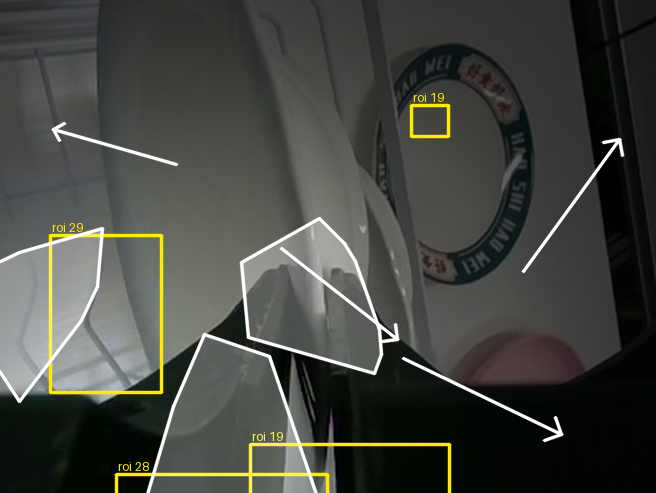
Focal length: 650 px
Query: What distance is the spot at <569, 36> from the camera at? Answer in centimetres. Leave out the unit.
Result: 57.8
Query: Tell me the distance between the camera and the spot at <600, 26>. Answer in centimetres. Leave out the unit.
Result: 74.3
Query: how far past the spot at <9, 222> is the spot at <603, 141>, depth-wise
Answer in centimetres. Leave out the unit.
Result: 50.1
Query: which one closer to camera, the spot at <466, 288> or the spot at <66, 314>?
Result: spot at <66, 314>
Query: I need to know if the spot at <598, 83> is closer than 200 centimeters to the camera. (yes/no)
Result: yes
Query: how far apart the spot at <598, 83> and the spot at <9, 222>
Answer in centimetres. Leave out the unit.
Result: 70.6
